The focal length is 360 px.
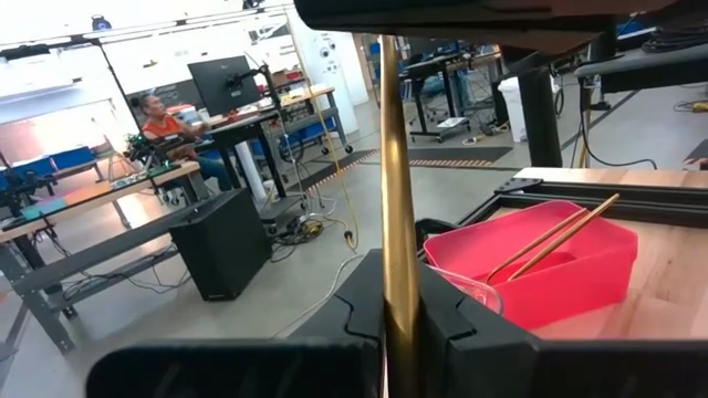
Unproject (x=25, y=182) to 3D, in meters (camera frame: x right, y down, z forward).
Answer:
(-2.502, -0.145, 2.678)

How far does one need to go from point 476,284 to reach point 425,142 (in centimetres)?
445.2

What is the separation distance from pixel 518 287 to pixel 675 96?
14.543 feet

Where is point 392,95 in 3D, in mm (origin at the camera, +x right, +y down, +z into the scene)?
(10, -29, 98)

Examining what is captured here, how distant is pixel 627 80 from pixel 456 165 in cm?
279.3

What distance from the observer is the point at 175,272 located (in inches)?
116.35

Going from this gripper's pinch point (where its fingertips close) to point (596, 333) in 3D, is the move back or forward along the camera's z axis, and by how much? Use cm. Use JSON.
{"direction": "forward", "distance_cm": 21.6}

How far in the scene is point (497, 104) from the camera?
13.305ft

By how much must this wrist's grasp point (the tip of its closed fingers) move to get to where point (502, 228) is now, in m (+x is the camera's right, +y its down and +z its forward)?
(0.168, 0.013, 0.328)

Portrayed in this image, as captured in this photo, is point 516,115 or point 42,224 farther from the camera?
point 516,115

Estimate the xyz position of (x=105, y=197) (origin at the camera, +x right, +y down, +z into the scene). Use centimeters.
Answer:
(-163.6, -3.2, 230.8)

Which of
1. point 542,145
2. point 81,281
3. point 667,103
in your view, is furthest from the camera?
point 667,103

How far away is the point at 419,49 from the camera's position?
421.9cm

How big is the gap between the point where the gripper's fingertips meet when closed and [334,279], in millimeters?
2197

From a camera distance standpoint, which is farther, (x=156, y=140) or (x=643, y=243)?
(x=156, y=140)

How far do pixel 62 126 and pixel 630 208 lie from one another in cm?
461.3

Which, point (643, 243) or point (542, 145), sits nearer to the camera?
point (643, 243)

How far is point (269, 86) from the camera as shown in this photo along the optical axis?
3176 mm

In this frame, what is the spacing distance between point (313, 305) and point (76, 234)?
205.1 centimetres

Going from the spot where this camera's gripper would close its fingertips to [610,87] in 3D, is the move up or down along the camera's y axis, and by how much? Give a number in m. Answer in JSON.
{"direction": "up", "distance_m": 0.270}

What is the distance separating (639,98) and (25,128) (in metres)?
6.181

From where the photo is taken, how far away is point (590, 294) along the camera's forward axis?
1.122ft

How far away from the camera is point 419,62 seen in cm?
433.7

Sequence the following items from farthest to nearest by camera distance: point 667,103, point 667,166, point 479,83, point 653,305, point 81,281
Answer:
1. point 479,83
2. point 667,103
3. point 81,281
4. point 667,166
5. point 653,305

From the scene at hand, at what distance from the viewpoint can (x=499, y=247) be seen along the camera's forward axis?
43.4 cm

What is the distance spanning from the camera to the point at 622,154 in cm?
264.1

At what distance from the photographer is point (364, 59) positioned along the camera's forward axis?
5933mm
